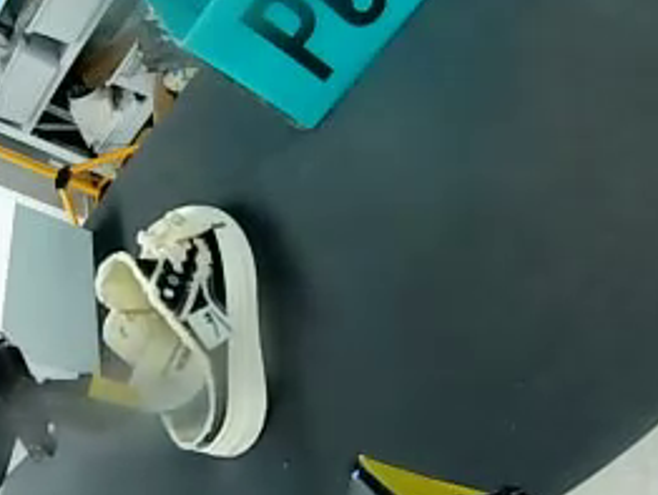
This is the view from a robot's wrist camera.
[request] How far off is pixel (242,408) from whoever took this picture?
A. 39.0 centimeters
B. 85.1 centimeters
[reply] A
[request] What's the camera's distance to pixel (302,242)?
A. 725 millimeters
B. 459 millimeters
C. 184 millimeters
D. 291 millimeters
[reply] B
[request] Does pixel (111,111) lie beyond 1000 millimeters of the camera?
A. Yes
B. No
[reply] A
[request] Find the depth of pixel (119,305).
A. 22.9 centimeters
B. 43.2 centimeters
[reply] B
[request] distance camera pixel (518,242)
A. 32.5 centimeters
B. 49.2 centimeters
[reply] A
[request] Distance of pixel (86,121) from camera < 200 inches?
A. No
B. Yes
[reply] B
